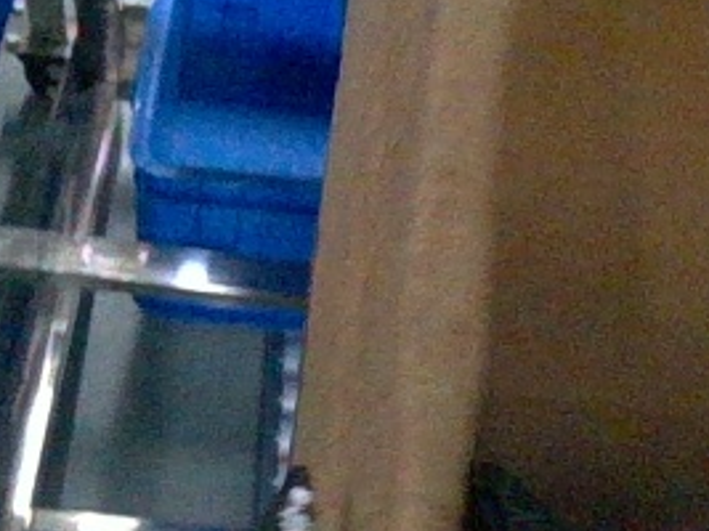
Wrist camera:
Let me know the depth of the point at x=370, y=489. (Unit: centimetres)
8.5 cm
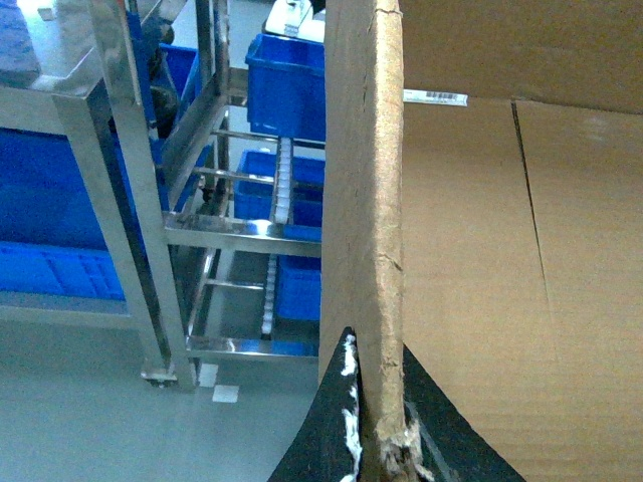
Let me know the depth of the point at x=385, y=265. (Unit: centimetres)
7.4 cm
